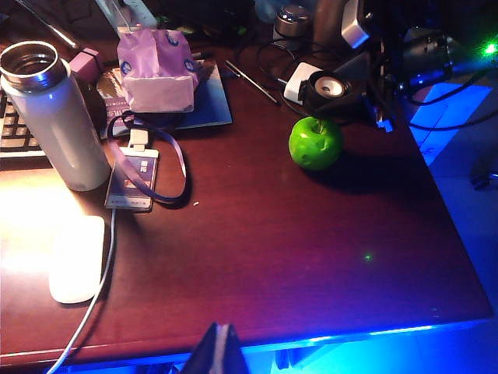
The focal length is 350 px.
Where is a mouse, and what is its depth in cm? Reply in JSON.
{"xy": [75, 273], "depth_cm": 42.9}
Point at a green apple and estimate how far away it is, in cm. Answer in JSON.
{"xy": [315, 140], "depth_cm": 50.1}
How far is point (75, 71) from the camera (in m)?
0.574
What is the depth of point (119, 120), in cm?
56.4
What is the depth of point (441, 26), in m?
0.377
